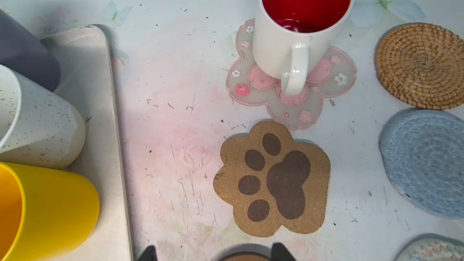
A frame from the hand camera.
[request] Would it be wrong to say the gripper is to the right of the blue woven round in the wrist camera image?
[reply] yes
[request] Suppose the picture is rotated 270 degrees clockwise. Is the blue woven round then in the top or bottom half?
[reply] top
